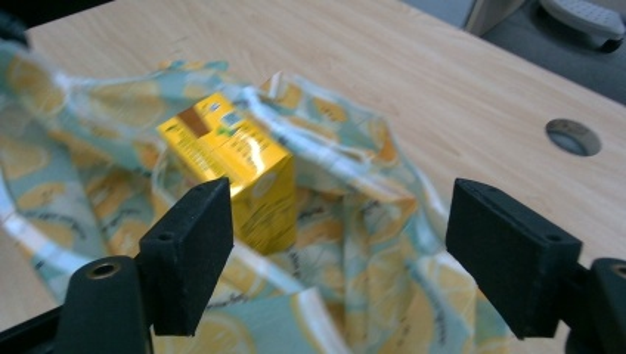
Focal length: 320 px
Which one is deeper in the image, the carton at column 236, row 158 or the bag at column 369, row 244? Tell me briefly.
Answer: I'd go with the bag.
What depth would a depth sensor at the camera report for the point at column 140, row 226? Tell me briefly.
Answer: 9.4 inches from the camera.
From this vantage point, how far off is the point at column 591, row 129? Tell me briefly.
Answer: It's 12.4 inches away.
